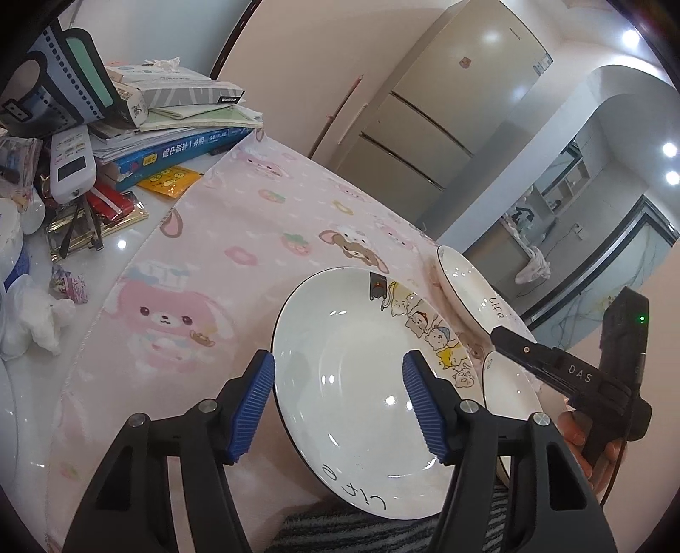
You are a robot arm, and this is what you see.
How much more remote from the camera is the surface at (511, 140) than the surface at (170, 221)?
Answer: approximately 37.8 inches
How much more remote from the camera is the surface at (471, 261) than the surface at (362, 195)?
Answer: approximately 48.8 inches
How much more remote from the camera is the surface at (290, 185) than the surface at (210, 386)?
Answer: approximately 7.7 inches
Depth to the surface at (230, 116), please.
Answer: approximately 10.6 inches
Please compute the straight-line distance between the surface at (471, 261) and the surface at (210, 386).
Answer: approximately 73.6 inches
